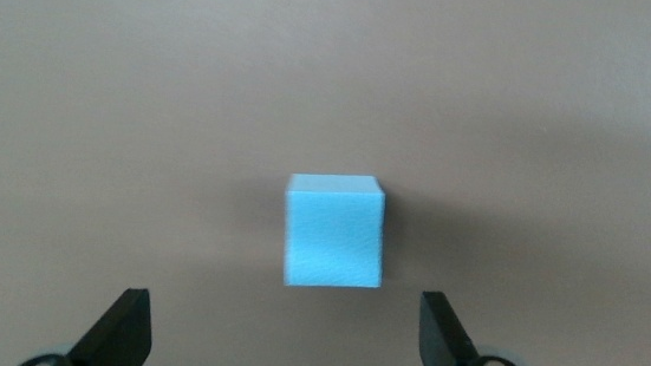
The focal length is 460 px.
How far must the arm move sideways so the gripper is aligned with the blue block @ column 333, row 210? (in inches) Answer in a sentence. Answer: Compared with the fingertips, the blue block @ column 333, row 210 sits off to the side by 0.8 inches to the right.
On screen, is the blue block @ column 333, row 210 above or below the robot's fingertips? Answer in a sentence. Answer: In the frame, the blue block @ column 333, row 210 is above the robot's fingertips.
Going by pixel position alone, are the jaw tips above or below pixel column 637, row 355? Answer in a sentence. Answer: In the picture, the jaw tips are above pixel column 637, row 355.
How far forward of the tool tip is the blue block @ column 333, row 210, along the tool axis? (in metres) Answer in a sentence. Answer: Only counting the approach direction, the blue block @ column 333, row 210 is forward of the fingertip plane by 0.113 metres.
